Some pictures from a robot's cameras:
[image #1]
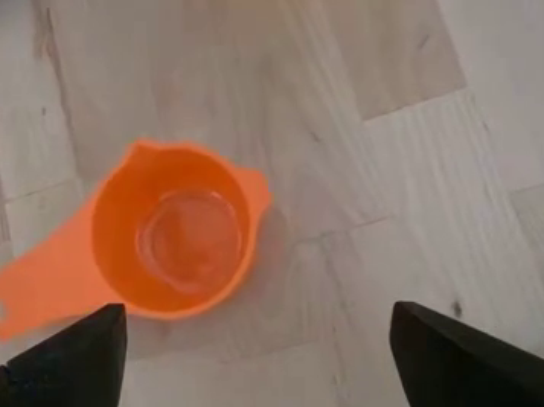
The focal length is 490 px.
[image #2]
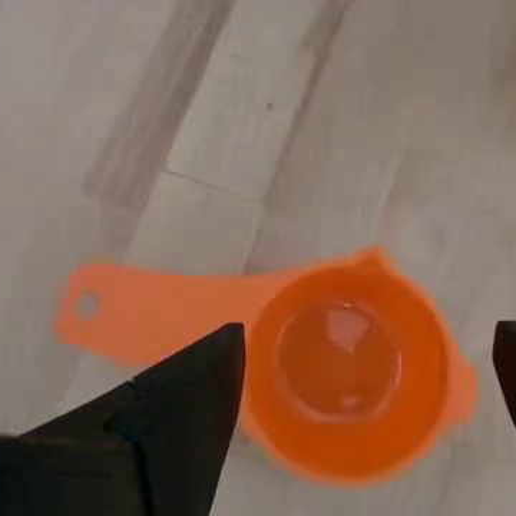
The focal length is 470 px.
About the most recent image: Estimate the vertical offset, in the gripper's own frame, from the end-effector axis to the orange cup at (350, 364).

Down 4.8 centimeters.

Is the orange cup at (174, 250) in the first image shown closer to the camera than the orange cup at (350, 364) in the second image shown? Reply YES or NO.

NO.

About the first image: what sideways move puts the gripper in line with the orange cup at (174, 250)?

Left 2.8 centimeters.

